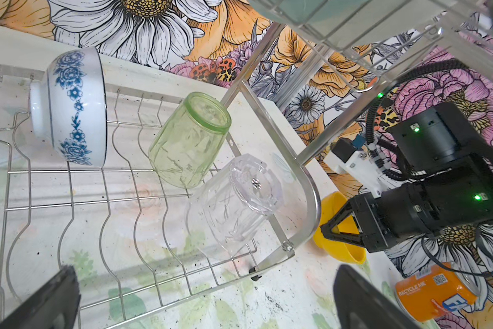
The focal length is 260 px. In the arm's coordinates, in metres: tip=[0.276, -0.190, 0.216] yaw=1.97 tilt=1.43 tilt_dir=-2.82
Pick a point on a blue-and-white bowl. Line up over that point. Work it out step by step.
Blue-and-white bowl: at (66, 98)
Where the gripper would land: below the picture
Offset right in the picture ≈ -0.096 m
Offset up in the picture ≈ 0.149 m
Picture right, in the arm's axes = (cos(yaw), sin(yaw)) = (cos(1.97), sin(1.97)) = (-0.389, 0.921)
Picture up, in the arm's axes = (-sin(yaw), cos(yaw)) = (-0.921, -0.389)
Move = offset right · picture right + offset up · picture up = -0.096 · (-0.389, 0.921) + 0.149 · (-0.921, -0.389) = (-0.100, -0.146) m
Goal = tip + move = (0.276, -0.190) + (-0.100, -0.146) = (0.176, -0.336) m
Distance to move = √((-0.100)² + (-0.146)²) = 0.177 m
Lined up already (within 0.02 m)? 0.177 ≥ 0.02, so no
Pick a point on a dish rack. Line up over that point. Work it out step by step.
Dish rack: at (167, 280)
Where the gripper would land: below the picture
Offset right in the picture ≈ 0.065 m
Offset up in the picture ≈ 0.102 m
Picture right, in the arm's axes = (cos(yaw), sin(yaw)) = (cos(1.97), sin(1.97)) = (-0.389, 0.921)
Picture up, in the arm's axes = (-sin(yaw), cos(yaw)) = (-0.921, -0.389)
Move = offset right · picture right + offset up · picture up = 0.065 · (-0.389, 0.921) + 0.102 · (-0.921, -0.389) = (-0.119, 0.020) m
Goal = tip + move = (0.276, -0.190) + (-0.119, 0.020) = (0.157, -0.170) m
Distance to move = √((-0.119)² + 0.020²) = 0.121 m
Lined up already (within 0.02 m)? 0.121 ≥ 0.02, so no
